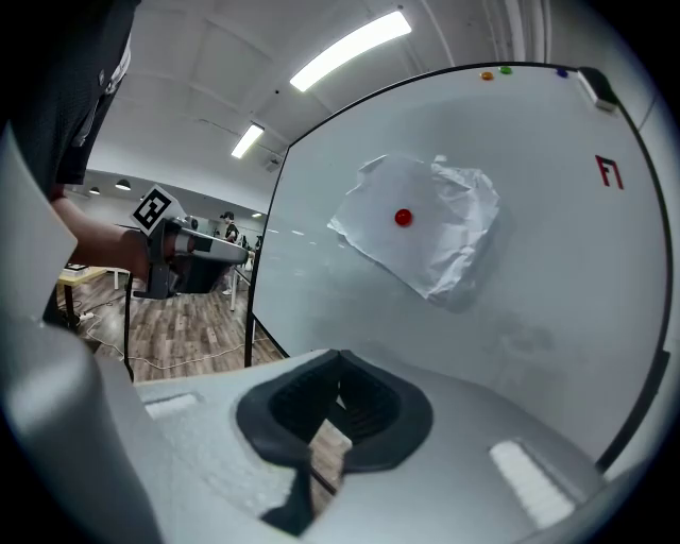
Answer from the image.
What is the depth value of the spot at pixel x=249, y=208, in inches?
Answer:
158.9
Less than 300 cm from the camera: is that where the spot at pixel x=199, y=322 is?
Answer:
Yes
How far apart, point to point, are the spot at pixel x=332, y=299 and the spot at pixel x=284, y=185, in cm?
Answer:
58.6
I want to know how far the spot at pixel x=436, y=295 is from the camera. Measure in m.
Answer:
0.214
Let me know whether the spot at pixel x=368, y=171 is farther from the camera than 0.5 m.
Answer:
No
